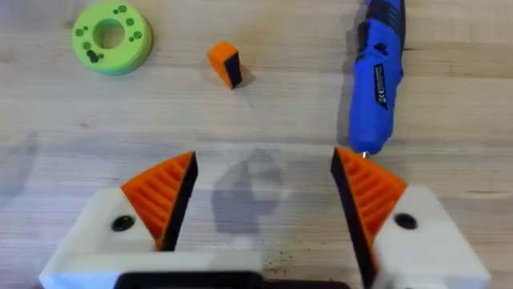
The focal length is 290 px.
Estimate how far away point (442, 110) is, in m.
0.360
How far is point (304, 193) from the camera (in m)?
0.348
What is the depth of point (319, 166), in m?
0.351
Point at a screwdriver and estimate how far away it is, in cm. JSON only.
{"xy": [378, 73], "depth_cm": 32.0}
